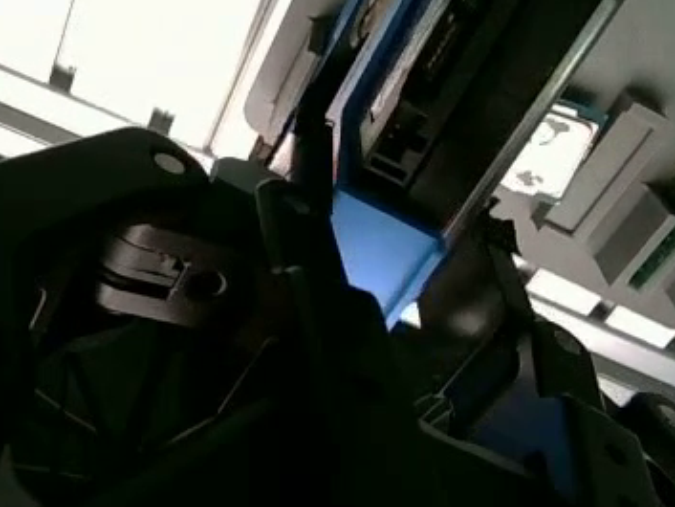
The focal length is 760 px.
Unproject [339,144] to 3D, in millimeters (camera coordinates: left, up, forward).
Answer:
(0, 19, 134)

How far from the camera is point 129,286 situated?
0.345ft

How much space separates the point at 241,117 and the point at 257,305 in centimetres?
18.7

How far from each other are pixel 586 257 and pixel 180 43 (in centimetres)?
17.5

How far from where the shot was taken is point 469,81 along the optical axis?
4.70 inches

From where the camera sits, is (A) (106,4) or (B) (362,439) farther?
(A) (106,4)

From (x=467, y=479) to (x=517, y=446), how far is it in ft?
0.066

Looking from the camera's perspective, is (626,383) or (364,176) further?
(626,383)

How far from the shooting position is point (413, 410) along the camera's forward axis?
84 millimetres

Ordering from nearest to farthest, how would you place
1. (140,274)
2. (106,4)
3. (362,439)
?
(362,439) → (140,274) → (106,4)

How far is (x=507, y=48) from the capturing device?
0.117 m

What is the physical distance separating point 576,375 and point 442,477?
42mm

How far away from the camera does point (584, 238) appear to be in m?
0.293

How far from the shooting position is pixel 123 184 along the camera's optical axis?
9.7cm

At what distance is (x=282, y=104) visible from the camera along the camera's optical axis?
0.877ft

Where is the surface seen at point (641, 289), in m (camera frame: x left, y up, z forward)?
(-0.122, -0.015, 0.309)

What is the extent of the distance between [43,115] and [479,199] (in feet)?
0.684

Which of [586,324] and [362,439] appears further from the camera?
[586,324]

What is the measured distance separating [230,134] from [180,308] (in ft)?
0.605

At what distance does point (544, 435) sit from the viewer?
3.95 inches

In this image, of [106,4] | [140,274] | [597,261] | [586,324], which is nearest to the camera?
[140,274]

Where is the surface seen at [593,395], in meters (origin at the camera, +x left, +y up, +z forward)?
(-0.039, -0.022, 0.116)

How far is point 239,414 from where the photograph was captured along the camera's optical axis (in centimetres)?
8.3
